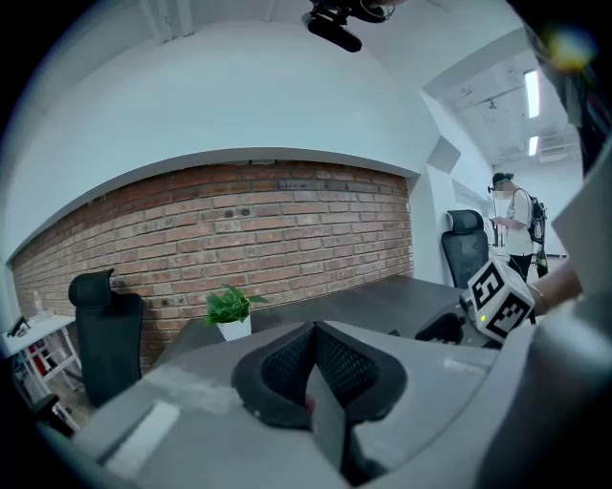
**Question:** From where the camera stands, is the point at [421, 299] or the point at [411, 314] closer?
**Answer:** point at [411, 314]

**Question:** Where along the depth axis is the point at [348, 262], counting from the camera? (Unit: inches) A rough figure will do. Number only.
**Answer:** 29

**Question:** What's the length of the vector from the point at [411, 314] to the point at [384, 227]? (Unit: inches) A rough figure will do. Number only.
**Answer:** 22

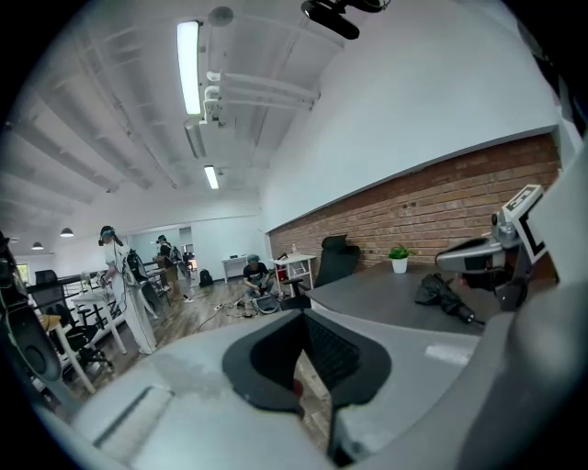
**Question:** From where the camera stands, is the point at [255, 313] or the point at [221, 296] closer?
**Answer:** point at [255, 313]

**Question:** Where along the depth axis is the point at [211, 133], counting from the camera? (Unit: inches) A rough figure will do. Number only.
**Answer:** 60

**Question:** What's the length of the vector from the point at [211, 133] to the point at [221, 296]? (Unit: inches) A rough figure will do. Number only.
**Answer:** 119

